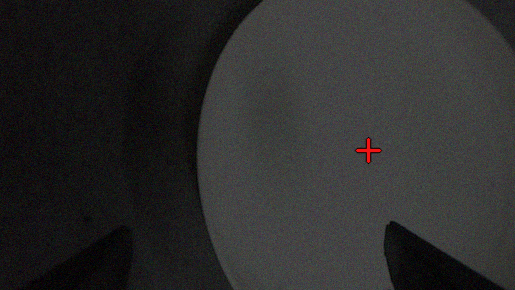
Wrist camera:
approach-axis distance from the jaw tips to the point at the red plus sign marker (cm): 11.5
